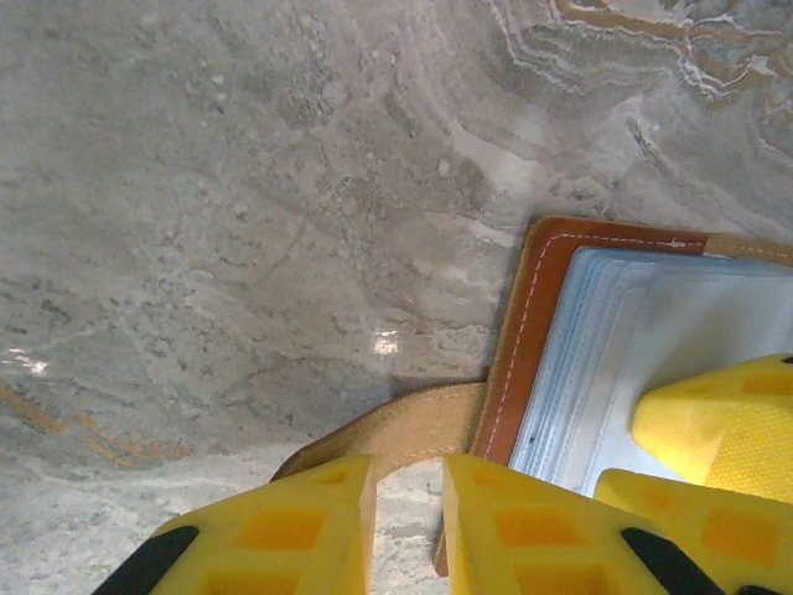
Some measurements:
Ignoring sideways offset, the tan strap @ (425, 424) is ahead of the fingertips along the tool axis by 0.022 m.
